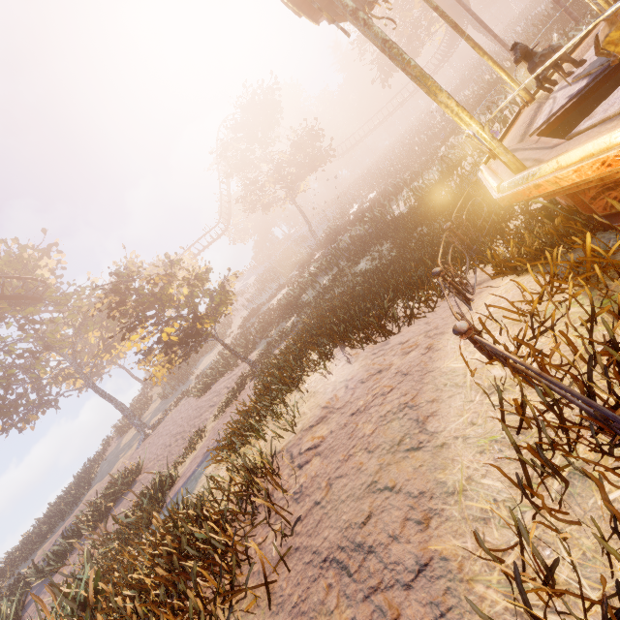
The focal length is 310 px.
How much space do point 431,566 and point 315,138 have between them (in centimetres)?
3389

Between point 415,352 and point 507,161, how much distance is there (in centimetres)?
241

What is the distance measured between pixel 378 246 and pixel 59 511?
31.6m

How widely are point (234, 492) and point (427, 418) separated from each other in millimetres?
2814

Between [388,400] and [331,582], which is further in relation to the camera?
[388,400]

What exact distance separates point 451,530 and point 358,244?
606 inches

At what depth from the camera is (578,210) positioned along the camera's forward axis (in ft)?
11.6

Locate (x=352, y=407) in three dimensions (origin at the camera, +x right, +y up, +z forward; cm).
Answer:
(55, -127, 404)

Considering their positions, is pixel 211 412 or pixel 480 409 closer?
pixel 480 409

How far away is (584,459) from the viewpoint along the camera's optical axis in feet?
5.05

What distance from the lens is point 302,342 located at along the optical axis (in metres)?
7.98

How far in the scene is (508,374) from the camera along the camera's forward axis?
2.72m

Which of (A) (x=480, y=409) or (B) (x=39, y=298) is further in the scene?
(B) (x=39, y=298)

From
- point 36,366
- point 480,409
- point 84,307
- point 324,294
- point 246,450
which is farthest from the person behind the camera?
point 84,307

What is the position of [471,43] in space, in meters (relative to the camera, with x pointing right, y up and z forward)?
(2.85, 4.72, 5.48)

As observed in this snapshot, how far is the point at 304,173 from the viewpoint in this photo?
30500mm

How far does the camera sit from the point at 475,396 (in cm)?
272

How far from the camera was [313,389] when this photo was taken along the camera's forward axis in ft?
18.1

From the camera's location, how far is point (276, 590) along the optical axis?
2.45 m

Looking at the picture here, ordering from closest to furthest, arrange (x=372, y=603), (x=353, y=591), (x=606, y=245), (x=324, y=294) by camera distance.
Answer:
(x=372, y=603)
(x=353, y=591)
(x=606, y=245)
(x=324, y=294)

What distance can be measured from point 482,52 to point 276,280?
33089 mm

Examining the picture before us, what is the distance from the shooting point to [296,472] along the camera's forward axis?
3.68 meters

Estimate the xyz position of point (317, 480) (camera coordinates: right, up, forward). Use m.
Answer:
(0.08, -1.76, 3.22)
